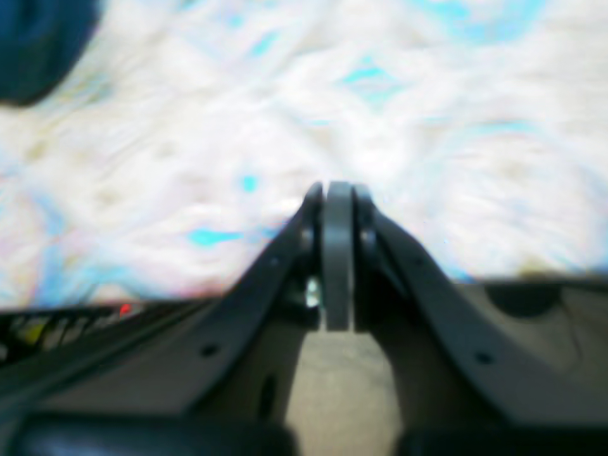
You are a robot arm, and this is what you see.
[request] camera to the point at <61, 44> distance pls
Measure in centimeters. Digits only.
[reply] 16
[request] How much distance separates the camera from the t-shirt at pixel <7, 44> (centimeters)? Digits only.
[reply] 16
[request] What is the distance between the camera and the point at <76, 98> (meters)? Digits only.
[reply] 0.16
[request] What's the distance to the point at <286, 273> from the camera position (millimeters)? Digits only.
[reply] 82
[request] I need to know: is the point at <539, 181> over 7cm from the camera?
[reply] Yes.
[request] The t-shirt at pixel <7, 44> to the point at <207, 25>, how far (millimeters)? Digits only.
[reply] 82
